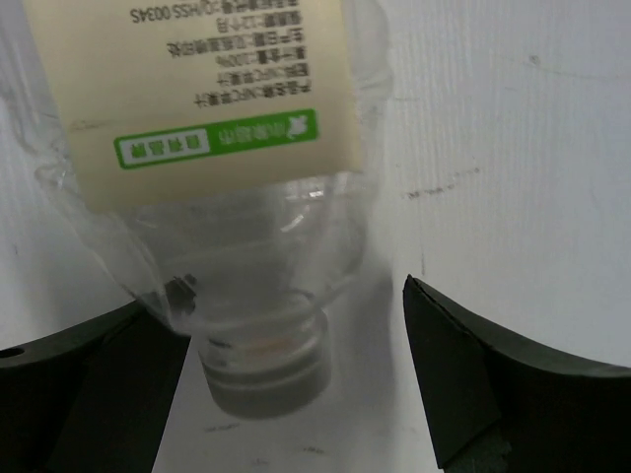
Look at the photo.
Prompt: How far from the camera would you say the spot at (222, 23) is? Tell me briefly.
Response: 2.5 inches or so.

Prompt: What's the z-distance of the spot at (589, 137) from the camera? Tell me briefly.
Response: The camera is 6.6 inches from the spot at (589, 137).

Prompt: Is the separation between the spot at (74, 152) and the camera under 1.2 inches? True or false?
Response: False.

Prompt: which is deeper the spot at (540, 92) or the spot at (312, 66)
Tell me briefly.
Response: The spot at (540, 92) lies farther out.

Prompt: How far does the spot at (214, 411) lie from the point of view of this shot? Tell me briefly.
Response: It's about 6.4 inches away.

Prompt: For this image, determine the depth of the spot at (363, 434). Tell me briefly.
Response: That's 7.0 inches.

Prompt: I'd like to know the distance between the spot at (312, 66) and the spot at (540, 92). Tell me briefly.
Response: Around 5.3 inches.

